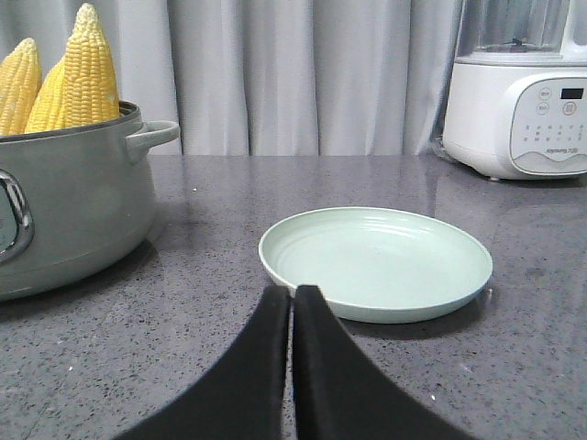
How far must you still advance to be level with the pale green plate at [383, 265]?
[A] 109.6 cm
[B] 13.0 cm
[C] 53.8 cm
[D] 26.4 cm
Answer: [D]
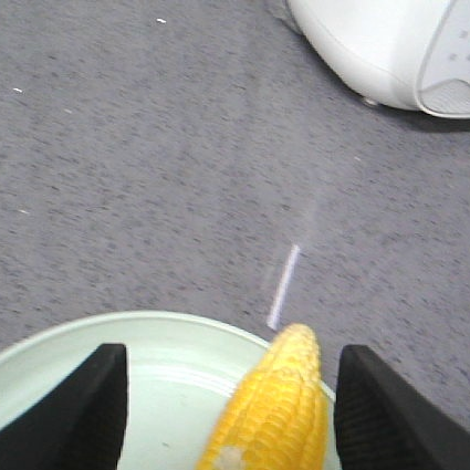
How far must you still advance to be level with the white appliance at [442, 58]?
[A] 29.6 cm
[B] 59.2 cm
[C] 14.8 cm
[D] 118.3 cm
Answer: [A]
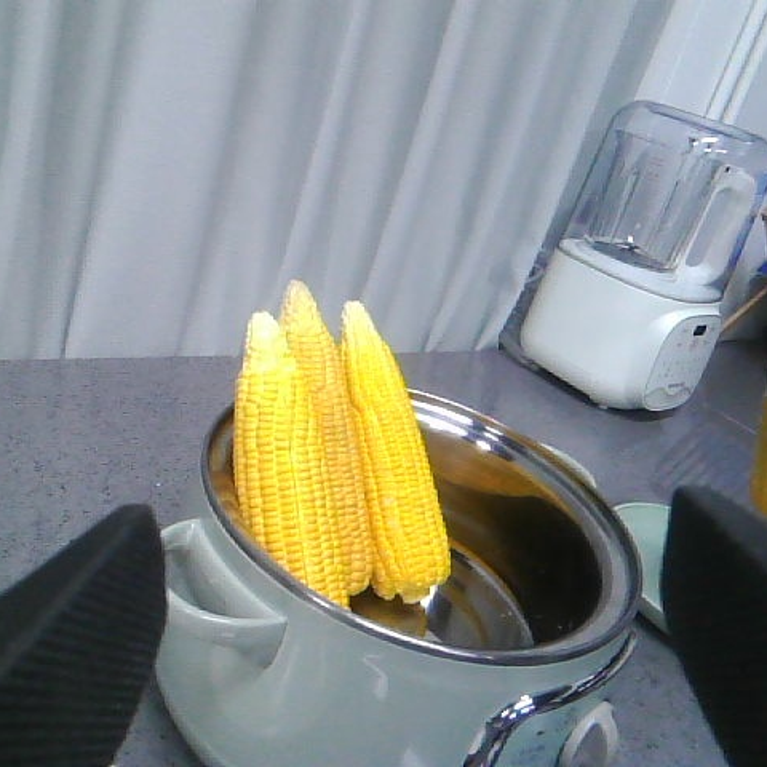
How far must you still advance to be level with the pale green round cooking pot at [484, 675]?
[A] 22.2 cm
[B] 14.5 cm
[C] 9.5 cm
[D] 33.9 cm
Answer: [B]
